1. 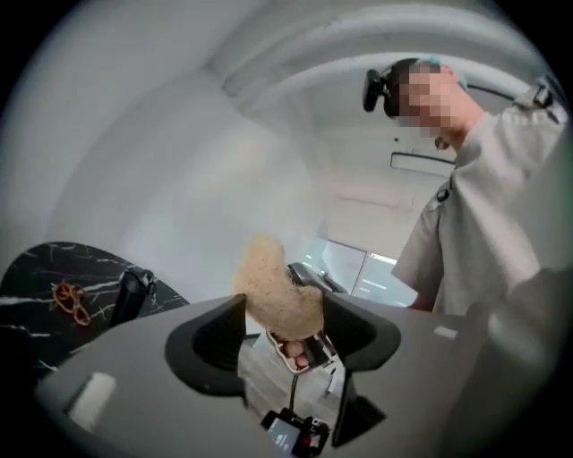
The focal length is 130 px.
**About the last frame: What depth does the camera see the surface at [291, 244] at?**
1.59 meters

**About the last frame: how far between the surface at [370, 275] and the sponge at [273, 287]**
2.73 meters

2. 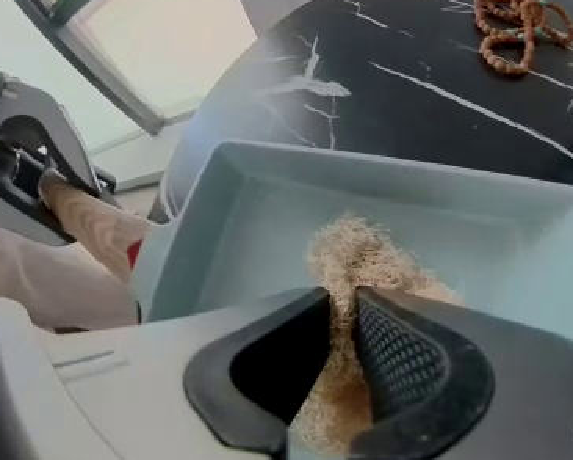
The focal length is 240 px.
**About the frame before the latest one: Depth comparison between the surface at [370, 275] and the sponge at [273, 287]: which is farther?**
The surface at [370, 275]

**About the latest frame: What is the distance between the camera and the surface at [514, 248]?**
0.09 meters

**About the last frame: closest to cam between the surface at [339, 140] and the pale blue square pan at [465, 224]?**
The pale blue square pan at [465, 224]

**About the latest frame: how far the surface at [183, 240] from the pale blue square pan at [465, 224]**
0.15 meters

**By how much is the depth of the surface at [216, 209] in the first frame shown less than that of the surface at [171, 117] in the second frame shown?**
0.36 meters

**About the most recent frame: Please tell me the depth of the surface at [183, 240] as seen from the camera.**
0.13 meters

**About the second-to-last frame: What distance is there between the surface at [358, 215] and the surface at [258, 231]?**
1.64 meters

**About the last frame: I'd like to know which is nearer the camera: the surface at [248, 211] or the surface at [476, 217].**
The surface at [476, 217]

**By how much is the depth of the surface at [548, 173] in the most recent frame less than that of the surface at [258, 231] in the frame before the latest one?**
1.13 meters

